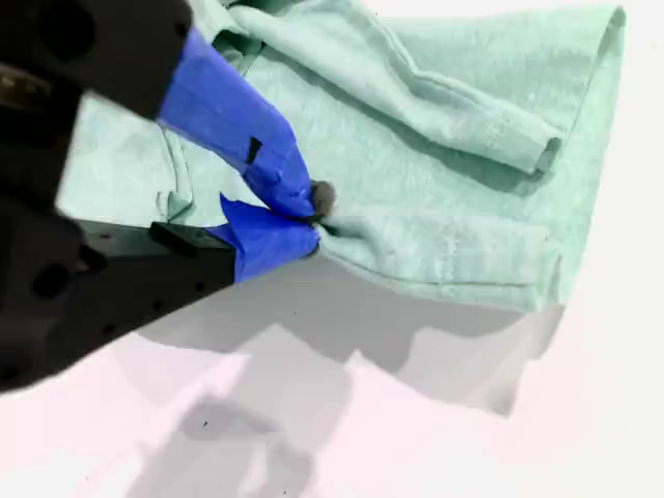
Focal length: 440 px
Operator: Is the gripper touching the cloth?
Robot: Yes, it's pinching it
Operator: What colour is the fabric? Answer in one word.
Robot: Green
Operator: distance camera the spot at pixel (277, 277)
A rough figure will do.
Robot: 20 cm.
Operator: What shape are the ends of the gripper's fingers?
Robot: Narrow and tapered
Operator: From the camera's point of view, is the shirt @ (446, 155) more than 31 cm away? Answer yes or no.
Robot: No.
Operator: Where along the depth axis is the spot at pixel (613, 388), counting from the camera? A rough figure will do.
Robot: 14 cm.
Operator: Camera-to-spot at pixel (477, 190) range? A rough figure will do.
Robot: 16 cm.
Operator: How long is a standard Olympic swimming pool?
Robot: 50 metres
